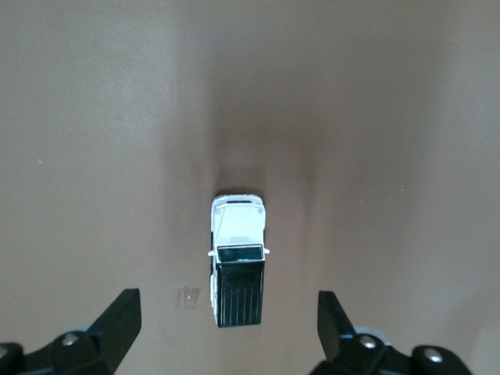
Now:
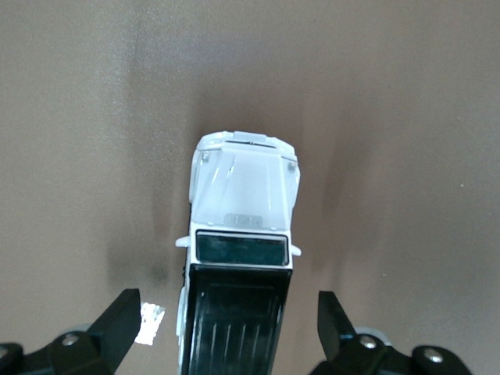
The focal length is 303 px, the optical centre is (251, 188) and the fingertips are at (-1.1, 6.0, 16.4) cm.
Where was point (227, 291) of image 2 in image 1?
[235, 274]
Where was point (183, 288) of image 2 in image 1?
[212, 275]
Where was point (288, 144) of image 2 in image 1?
[258, 197]
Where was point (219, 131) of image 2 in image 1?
[223, 194]
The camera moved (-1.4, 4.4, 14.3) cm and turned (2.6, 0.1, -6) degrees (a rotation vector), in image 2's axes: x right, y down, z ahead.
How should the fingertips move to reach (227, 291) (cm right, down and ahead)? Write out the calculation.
Match in image 1: (235, 274)
Lens distortion: small
Corrected for the turn = (235, 274) rotated by (-2.6, -0.1, 6) degrees = (224, 287)
Shift in y = 287 - 291 = -4 px, too small to triangulate
Depth by eye ≈ 12.2 cm
Right of the camera = (x - centre x) * depth / focal length = (227 - 251) * 12.2 / 303 = -1.0 cm
Down from the camera = (y - centre y) * depth / focal length = (291 - 188) * 12.2 / 303 = 4.1 cm
From the fingertips = (right, down, depth) - fingertips = (-1.0, 4.1, 12.2) - (-1.1, 6.0, 16.4) = (0.1, -1.9, -4.2) cm
Between the fingers? no
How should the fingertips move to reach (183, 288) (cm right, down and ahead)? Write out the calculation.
Match in image 1: (212, 275)
Lens distortion: small
Corrected for the turn = (212, 275) rotated by (-2.6, -0.1, 6) degrees = (201, 285)
Shift in x = 201 - 183 = 18 px
Pixels from centre = 201 - 251 = -50 px
Depth = (focal length * move right - pixels from centre * move ahead) / shift = (303 * (-1.4) - (-50) * 14.3) / 18 = (-424.2 - (-715)) / 18 = 290.8 / 18 = 16.2 cm
Right of the camera = (x - centre x) * depth / focal length = (183 - 251) * 16.2 / 303 = -3.6 cm
Down from the camera = (y - centre y) * depth / focal length = (288 - 188) * 16.2 / 303 = 5.3 cm
From the fingertips = (right, down, depth) - fingertips = (-3.6, 5.3, 16.2) - (-1.1, 6.0, 16.4) = (-2.5, -0.7, -0.2) cm
Between the fingers? maybe
